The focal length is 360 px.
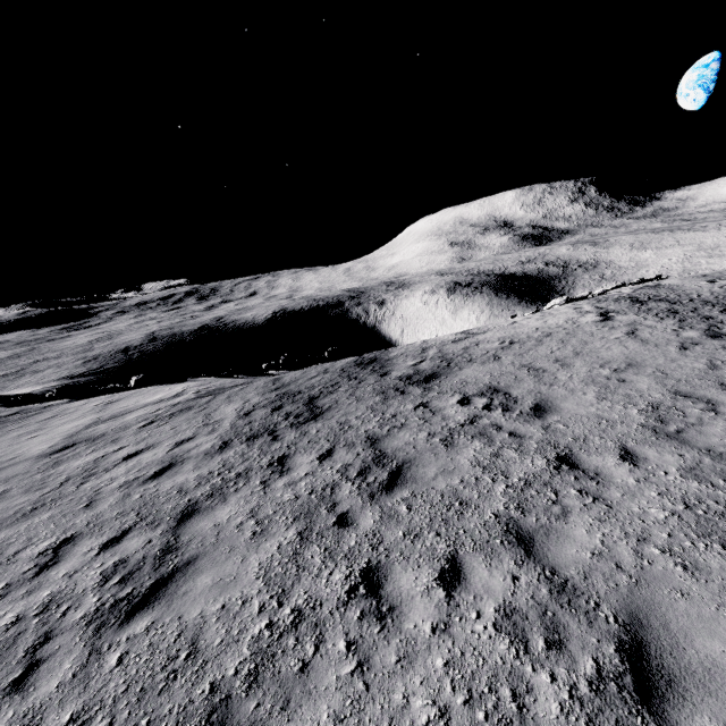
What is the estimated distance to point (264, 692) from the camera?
363 centimetres

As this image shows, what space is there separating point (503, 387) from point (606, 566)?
6.38 m

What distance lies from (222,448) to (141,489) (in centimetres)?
198

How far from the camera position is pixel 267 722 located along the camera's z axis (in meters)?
3.39

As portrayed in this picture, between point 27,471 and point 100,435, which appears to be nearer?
point 27,471

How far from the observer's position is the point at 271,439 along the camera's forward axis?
31.2 feet

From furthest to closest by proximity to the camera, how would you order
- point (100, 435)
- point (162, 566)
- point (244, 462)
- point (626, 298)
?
1. point (626, 298)
2. point (100, 435)
3. point (244, 462)
4. point (162, 566)

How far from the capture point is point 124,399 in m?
16.8

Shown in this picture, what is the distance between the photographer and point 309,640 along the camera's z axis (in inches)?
161

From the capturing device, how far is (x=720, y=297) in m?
16.6

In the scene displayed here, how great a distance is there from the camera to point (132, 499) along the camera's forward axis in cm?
771

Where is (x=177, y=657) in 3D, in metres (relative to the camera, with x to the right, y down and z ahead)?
(-2.11, 3.35, 4.12)

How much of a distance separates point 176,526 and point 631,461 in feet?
26.5

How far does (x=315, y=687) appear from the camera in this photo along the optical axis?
360cm

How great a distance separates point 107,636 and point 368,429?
235 inches

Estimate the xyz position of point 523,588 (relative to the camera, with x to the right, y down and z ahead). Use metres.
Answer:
(1.89, 2.66, 4.29)

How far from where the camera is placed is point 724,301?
15.9m

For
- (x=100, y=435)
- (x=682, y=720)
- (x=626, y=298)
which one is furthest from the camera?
(x=626, y=298)

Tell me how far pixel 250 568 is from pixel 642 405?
859cm

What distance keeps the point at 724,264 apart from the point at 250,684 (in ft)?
340

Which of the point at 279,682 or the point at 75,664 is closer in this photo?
the point at 279,682

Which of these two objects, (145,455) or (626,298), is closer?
(145,455)

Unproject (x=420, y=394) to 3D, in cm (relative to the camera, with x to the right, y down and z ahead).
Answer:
(173, 94, 1097)
